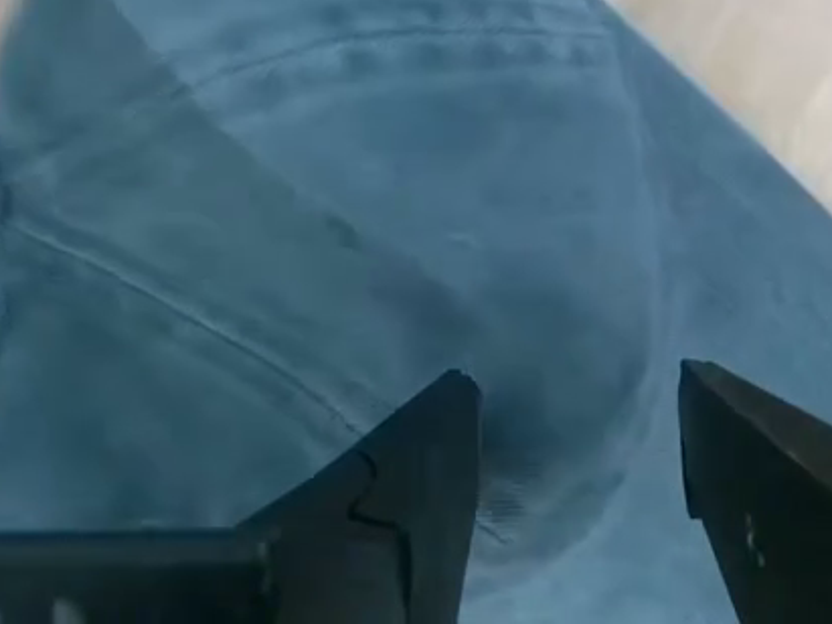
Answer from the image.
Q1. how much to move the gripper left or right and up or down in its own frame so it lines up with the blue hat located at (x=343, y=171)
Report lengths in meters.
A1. left by 0.044 m, then up by 0.029 m

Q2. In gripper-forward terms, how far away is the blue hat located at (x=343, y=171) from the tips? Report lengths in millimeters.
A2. about 32 mm

